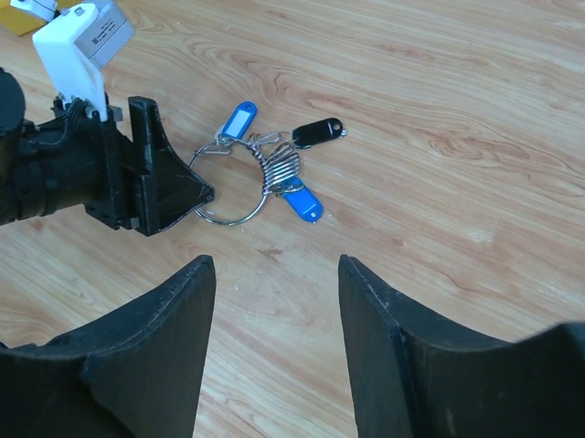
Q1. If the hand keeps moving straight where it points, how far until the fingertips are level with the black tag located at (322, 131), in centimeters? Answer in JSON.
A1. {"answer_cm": 22}

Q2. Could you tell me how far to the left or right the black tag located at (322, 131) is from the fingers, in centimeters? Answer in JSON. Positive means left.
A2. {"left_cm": -5}

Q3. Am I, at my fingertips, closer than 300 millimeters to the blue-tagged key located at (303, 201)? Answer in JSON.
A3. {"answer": true}

